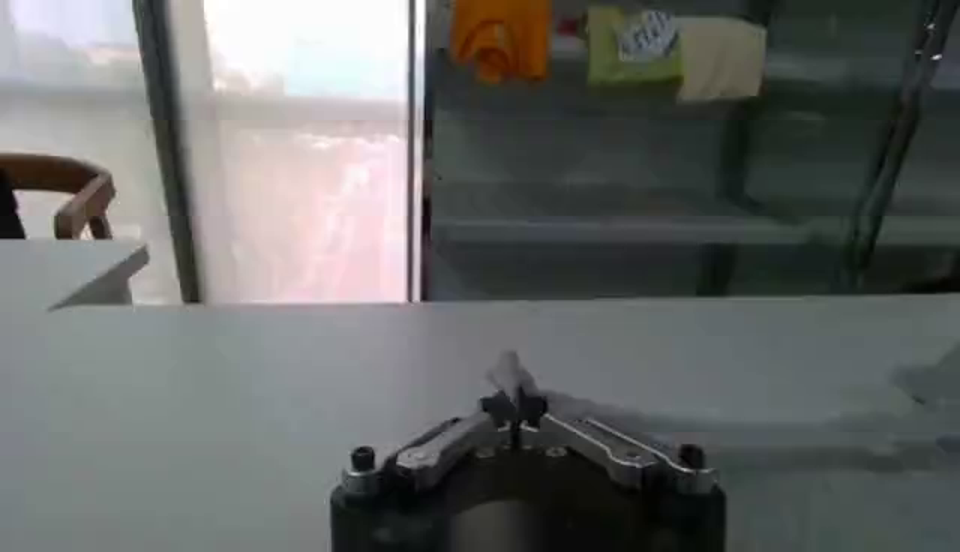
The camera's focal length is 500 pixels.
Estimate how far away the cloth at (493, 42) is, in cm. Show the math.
Actual span ≈ 18.3 cm
Endpoints: (450, 42), (549, 42)
Apparent span = 549 − 450 = 99 px
Distance = focal length × actual span / apparent span = 500 × 18.3 / 99 = 92.4 cm
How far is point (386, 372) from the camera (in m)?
0.37
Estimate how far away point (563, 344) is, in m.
0.43
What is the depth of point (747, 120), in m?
1.39
